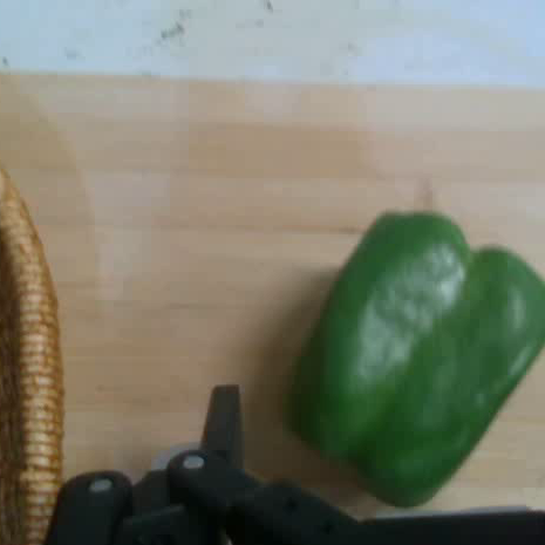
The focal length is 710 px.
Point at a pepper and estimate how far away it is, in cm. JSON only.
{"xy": [422, 353], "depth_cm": 21.0}
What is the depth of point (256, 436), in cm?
25.6
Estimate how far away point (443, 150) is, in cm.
30.2
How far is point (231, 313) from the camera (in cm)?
27.2
